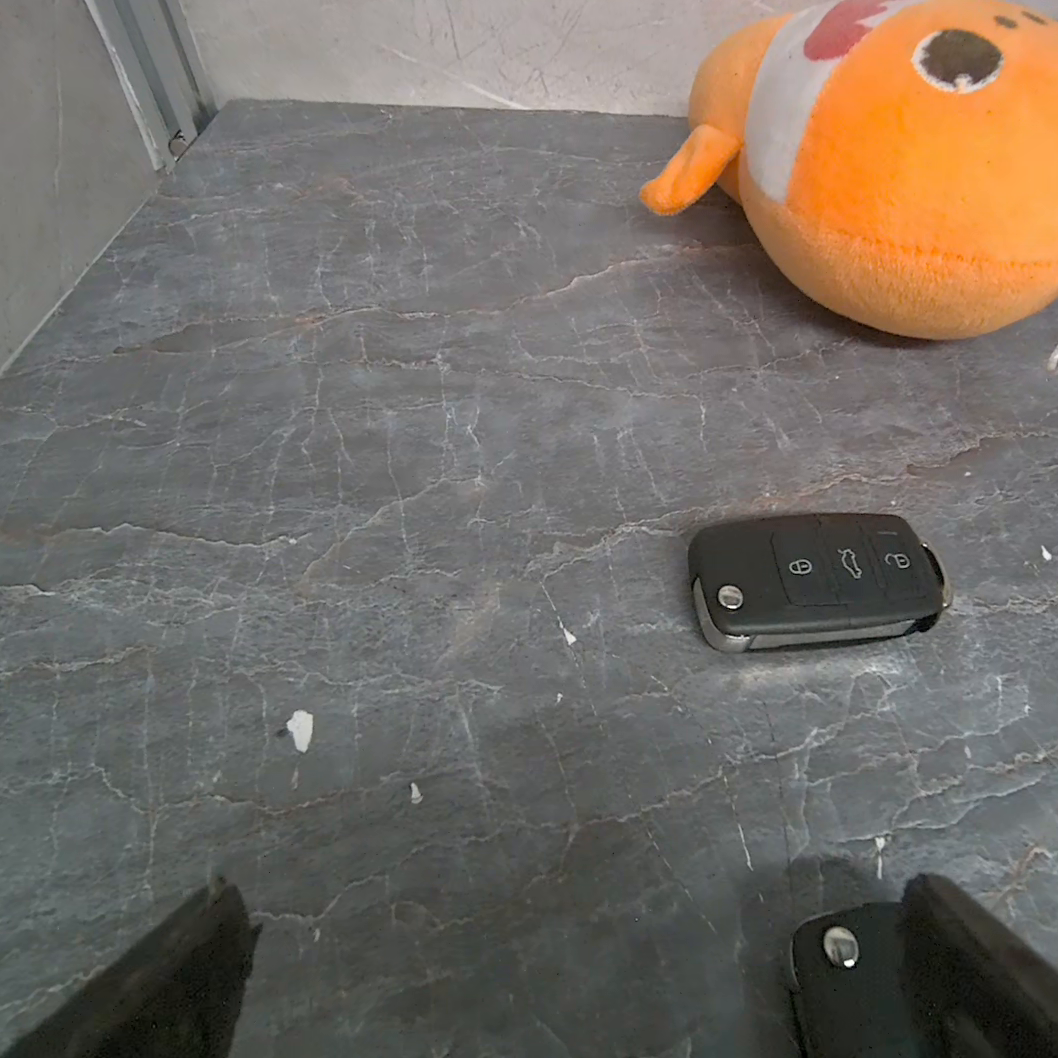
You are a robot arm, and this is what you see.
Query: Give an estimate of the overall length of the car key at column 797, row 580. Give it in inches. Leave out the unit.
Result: 2.7
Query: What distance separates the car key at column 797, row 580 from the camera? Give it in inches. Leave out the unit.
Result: 6.8
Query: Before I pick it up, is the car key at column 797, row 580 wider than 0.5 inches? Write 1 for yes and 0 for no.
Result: 1
